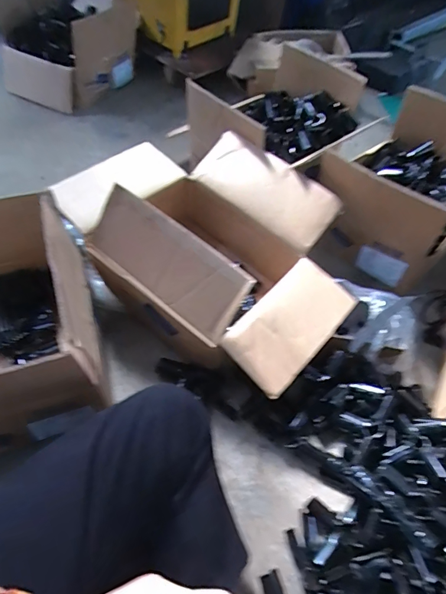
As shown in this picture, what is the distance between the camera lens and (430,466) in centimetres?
59.9

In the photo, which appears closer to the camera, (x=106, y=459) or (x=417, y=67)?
(x=106, y=459)

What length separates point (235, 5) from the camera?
1600mm

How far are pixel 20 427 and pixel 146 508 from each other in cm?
27.9

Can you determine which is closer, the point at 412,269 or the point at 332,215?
the point at 332,215

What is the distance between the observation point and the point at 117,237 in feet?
2.378

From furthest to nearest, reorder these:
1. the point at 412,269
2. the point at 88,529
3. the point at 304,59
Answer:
the point at 304,59 > the point at 412,269 > the point at 88,529

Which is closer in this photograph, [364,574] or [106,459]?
[106,459]

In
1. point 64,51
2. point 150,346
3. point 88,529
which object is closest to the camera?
point 88,529

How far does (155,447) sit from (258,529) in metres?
0.256

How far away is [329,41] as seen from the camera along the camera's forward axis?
5.263 feet

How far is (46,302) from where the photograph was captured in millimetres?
761

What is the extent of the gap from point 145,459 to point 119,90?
1405 millimetres

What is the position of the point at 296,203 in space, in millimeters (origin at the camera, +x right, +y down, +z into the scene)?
(151, -191, 828)

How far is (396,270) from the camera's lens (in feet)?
2.886

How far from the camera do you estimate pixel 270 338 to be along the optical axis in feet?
2.305

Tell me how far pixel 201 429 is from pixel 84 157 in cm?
106.8

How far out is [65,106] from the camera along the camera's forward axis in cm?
152.7

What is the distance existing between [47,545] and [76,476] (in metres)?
0.072

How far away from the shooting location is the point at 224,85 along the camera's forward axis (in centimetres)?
140.8

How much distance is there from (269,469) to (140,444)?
28.9 cm

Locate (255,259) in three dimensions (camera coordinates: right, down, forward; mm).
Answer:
(71, -82, 890)

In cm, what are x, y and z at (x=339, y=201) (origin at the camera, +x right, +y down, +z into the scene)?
(23.4, -19.1, 81.2)
